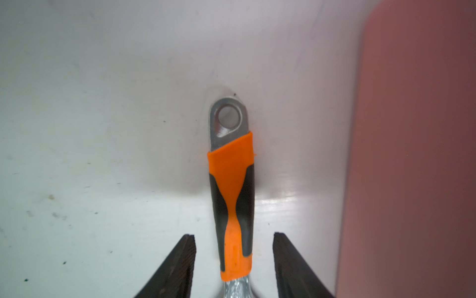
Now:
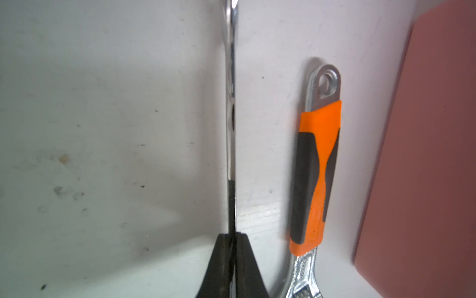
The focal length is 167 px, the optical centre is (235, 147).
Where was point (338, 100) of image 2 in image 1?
[245, 134]
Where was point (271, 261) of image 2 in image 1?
[211, 275]
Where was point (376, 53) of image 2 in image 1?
[324, 48]
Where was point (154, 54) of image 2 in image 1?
[75, 124]
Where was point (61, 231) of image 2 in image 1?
[63, 236]
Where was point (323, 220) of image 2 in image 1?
[245, 255]
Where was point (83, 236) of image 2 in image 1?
[74, 240]
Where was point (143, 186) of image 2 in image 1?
[97, 213]
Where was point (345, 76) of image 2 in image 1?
[271, 95]
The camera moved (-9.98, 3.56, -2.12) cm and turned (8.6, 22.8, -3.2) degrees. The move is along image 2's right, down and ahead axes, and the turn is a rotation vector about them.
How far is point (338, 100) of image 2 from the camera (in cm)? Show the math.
Same point in image 1: (245, 134)
Lens distortion: small
With the camera's turn undone = (245, 134) rotated by (-8.6, -22.8, 3.2) degrees = (176, 158)
Shift in x = 176 - 338 = -162 px
Pixels from centre = 176 - 235 = -59 px
Depth = (focal length * move right - pixels from centre * move ahead) / shift = (167 * (-9.98) - (-59) * (-2.12)) / (-162) = (-1666.66 - 125.08) / (-162) = -1791.74 / (-162) = 11.1 cm
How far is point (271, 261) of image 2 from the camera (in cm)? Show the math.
Same point in image 1: (211, 275)
Lens distortion: small, but non-square pixels can throw off triangulation
Depth ~ 12.2 cm
